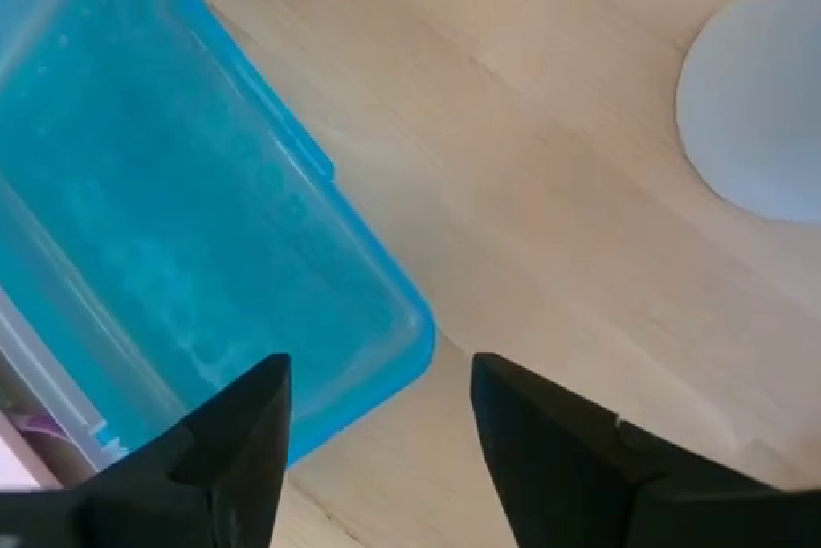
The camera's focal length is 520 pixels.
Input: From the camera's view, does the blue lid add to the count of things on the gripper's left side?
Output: yes
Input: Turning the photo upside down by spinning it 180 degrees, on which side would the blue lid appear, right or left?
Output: right
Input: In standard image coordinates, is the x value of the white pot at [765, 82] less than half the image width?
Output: no
